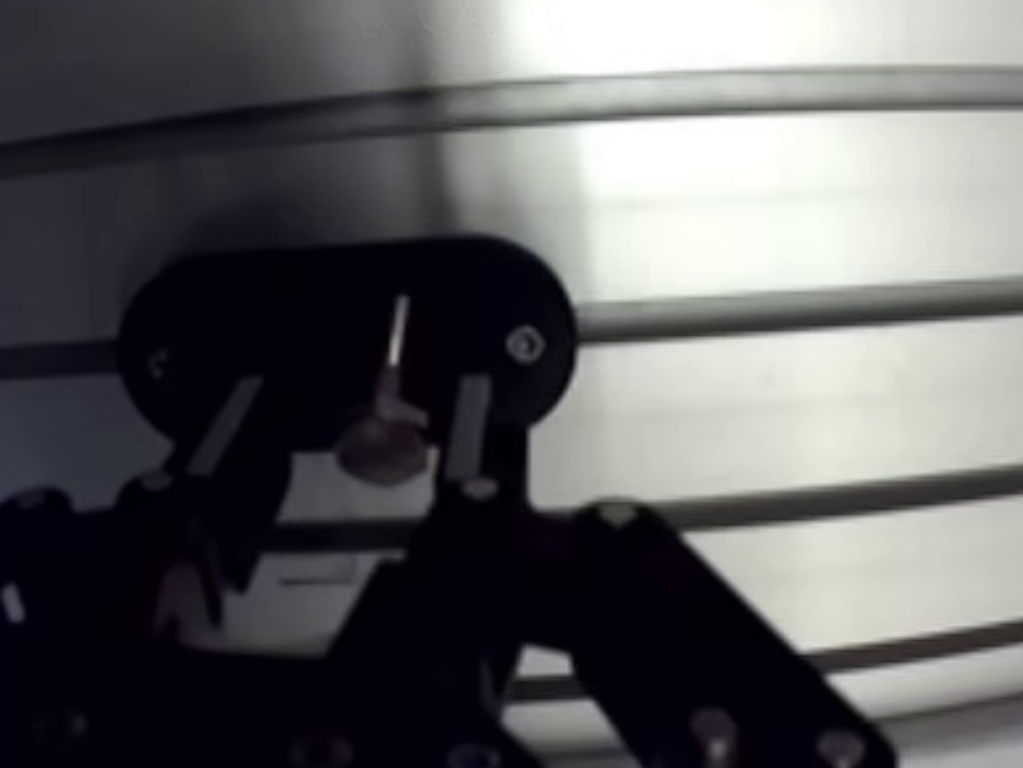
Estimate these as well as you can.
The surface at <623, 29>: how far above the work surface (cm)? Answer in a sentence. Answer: Its height is 0.0 centimetres.
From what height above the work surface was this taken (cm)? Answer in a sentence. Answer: The camera is at 21.4 centimetres.
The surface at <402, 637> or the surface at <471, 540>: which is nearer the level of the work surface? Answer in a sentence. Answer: The surface at <471, 540> is lower.
